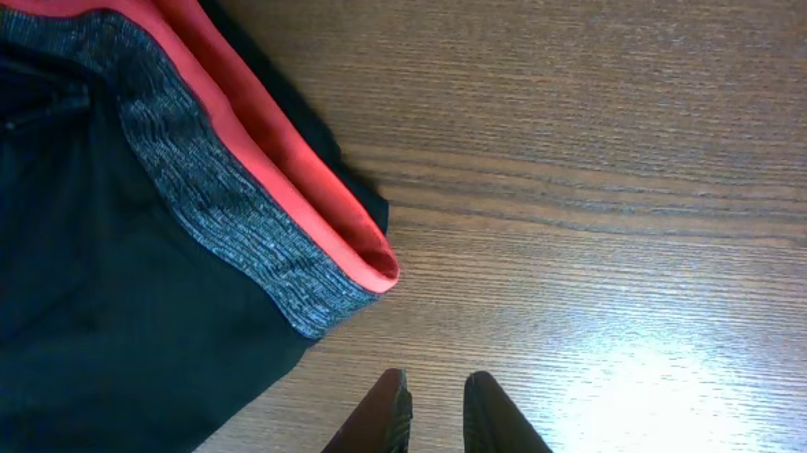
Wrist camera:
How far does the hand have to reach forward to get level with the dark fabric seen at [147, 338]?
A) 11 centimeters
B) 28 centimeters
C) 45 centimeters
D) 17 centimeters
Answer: A
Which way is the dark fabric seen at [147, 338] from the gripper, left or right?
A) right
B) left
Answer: B
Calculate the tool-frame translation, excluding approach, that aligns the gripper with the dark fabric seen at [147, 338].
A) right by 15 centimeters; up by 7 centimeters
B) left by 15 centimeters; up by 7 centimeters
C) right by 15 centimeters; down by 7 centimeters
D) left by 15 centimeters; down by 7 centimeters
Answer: D
